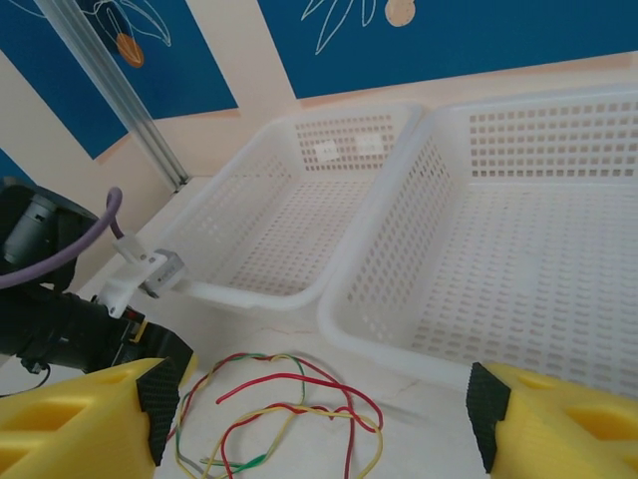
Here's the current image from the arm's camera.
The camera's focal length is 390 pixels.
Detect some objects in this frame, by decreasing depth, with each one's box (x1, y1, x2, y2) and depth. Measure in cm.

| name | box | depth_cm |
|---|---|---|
| blue poster | [0, 0, 236, 159] | 65.6 |
| white plastic basket | [160, 104, 422, 321] | 58.1 |
| blue poster | [258, 0, 638, 98] | 52.6 |
| white plastic basket | [318, 86, 638, 396] | 42.8 |
| green wire | [175, 353, 306, 473] | 34.5 |

